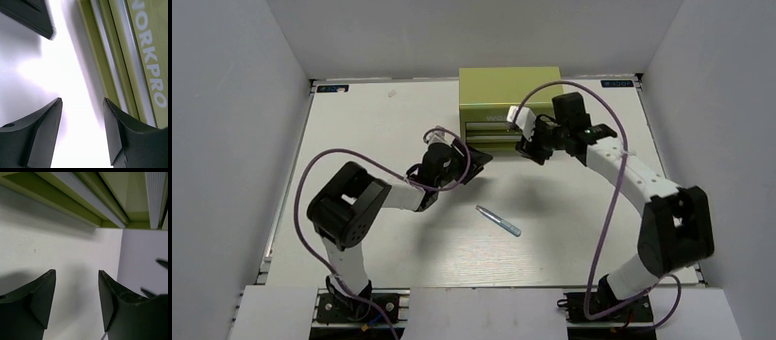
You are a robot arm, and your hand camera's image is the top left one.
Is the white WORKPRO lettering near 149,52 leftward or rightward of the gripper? right
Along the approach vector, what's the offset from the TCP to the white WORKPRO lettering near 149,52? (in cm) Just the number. 3.5
